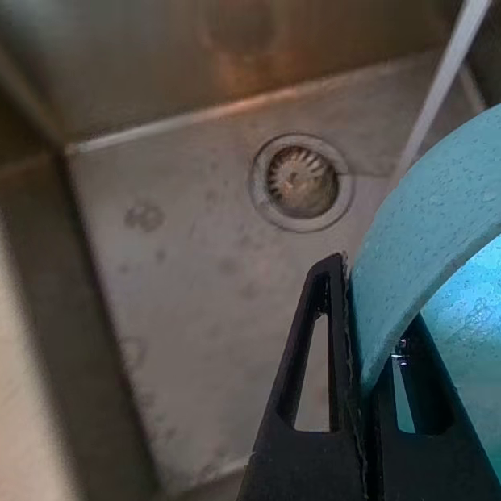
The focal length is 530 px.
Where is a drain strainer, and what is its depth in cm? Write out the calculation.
Location: (301, 188)
Endpoints: (250, 183), (351, 183)
Size in pixels = 351 - 250 = 101 px
True size ≈ 11.9 cm
Distance = focal length * true size / size in pixels = 530 * 11.9 / 101 = 62.4 cm
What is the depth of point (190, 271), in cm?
57.8
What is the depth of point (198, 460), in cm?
52.6
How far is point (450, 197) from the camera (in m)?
0.091
